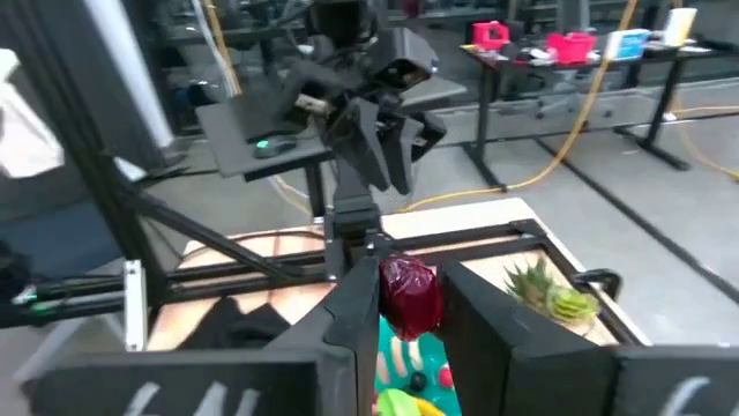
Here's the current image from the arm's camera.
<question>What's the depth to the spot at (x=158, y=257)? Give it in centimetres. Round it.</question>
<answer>Around 63 centimetres</answer>
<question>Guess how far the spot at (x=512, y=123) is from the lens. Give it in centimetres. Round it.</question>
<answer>Around 367 centimetres</answer>
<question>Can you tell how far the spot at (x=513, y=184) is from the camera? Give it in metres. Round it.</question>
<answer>Around 2.69 metres</answer>
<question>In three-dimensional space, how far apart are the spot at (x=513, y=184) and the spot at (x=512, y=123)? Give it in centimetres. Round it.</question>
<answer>Around 124 centimetres</answer>
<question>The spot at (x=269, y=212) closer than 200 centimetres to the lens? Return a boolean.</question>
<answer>False</answer>
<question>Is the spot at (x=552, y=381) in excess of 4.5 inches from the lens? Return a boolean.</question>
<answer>False</answer>
